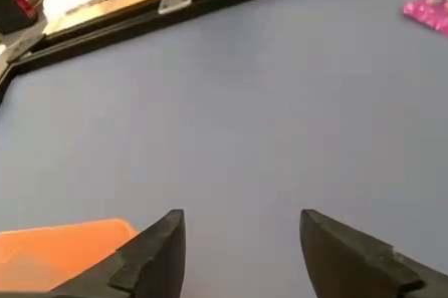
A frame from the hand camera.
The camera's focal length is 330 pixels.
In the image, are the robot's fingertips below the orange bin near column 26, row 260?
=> No.
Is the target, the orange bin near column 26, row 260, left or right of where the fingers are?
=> Left!
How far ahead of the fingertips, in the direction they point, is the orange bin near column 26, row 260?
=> Looks like 10.4 centimetres.
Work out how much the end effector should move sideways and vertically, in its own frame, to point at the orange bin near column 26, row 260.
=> The gripper should go 14.7 centimetres to the left and 8.5 centimetres down.
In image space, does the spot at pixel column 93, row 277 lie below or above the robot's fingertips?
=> The spot at pixel column 93, row 277 appears below the robot's fingertips in the camera image.
